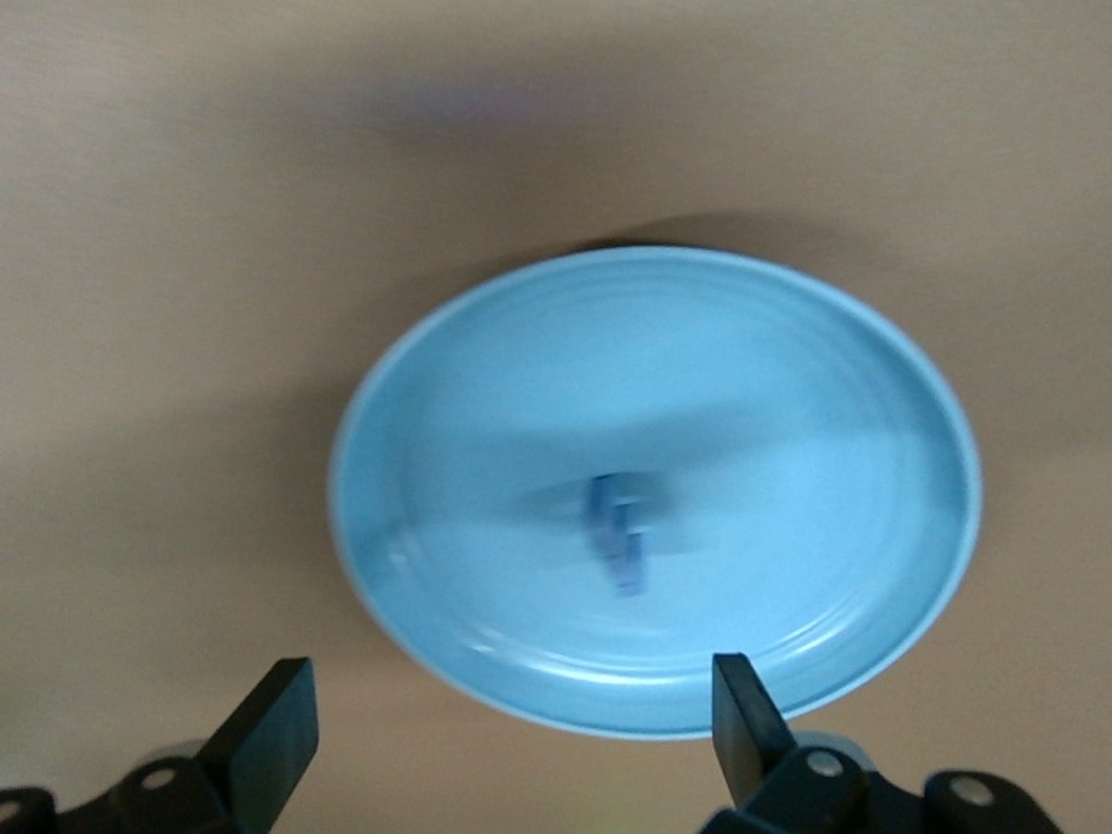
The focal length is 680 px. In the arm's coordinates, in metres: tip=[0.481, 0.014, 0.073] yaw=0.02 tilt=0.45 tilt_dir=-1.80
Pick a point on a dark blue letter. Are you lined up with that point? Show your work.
Dark blue letter: pixel (617, 525)
Going straight down, the gripper lands at: (549, 485)
Offset right in the picture ≈ 0.023 m
Offset up in the picture ≈ -0.014 m
Picture right, in the arm's axes = (cos(yaw), sin(yaw)) = (cos(0.02), sin(0.02)) = (1.000, 0.020)
Picture up, in the arm's axes = (-sin(yaw), cos(yaw)) = (-0.020, 1.000)
Move = offset right * picture right + offset up * picture up = 0.023 * (1.000, 0.020) + (-0.014) * (-0.020, 1.000) = (0.023, -0.014) m
New position = tip + move = (0.481, 0.014) + (0.023, -0.014) = (0.504, 0.000) m
Distance to move = sqrt(0.023^2 + (-0.014)^2) = 0.027 m
Lined up (within 0.02 m)? 0.027 >= 0.02, so no
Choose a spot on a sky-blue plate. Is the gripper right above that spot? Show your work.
Sky-blue plate: pixel (836, 575)
Going straight down, the gripper lands at: (549, 485)
Offset right in the picture ≈ 0.098 m
Offset up in the picture ≈ -0.031 m
Picture right, in the arm's axes = (cos(yaw), sin(yaw)) = (cos(0.02), sin(0.02)) = (1.000, 0.020)
Picture up, in the arm's axes = (-sin(yaw), cos(yaw)) = (-0.020, 1.000)
Move = offset right * picture right + offset up * picture up = 0.098 * (1.000, 0.020) + (-0.031) * (-0.020, 1.000) = (0.099, -0.029) m
New position = tip + move = (0.481, 0.014) + (0.099, -0.029) = (0.580, -0.015) m
Distance to move = sqrt(0.099^2 + (-0.029)^2) = 0.103 m
Lined up (within 0.02 m)? 0.103 >= 0.02, so no
